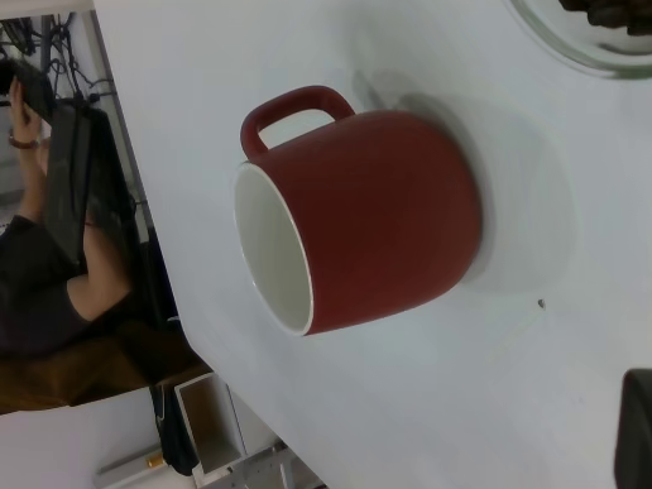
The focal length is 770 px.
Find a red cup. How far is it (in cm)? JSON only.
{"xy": [358, 212], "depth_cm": 30.6}
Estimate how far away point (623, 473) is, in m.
0.124
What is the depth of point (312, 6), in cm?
42.1
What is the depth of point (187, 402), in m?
3.318
